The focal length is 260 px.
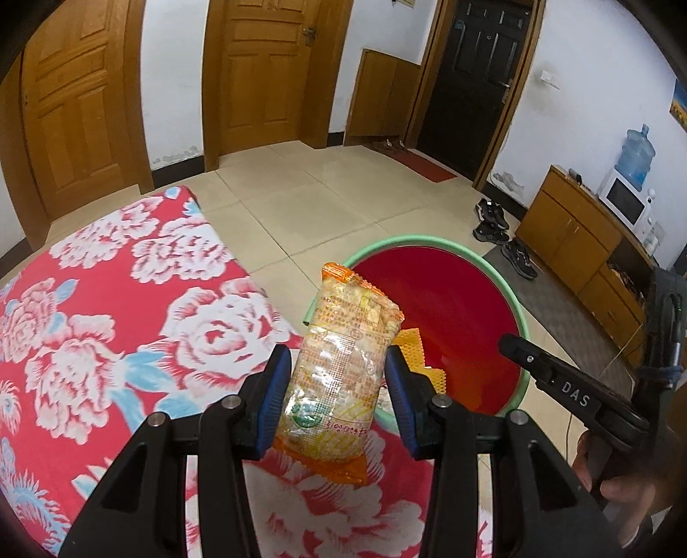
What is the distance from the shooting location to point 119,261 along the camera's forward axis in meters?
0.202

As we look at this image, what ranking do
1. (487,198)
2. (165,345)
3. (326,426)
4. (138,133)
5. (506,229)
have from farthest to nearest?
(487,198)
(506,229)
(138,133)
(165,345)
(326,426)

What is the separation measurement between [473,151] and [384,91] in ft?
3.111

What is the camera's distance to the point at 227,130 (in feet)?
4.963

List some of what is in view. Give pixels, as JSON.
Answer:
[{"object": "red floral tablecloth", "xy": [107, 301]}]

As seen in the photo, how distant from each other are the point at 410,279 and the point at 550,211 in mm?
1431

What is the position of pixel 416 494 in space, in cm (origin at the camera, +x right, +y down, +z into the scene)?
(4.7, 12.8, 11.8)

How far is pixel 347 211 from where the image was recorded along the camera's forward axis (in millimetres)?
1331

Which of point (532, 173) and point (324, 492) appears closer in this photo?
point (324, 492)

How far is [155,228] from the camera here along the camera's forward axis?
24.1 centimetres

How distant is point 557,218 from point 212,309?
1.692 meters

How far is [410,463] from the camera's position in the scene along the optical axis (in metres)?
0.132

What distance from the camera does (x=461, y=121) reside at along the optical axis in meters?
1.880

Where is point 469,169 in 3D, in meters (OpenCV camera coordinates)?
(1.190, -1.048, 2.050)

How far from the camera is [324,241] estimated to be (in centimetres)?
114.0

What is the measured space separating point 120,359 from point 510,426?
0.765 feet

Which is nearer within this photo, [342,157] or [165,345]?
[165,345]

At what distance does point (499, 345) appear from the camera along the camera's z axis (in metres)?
0.183
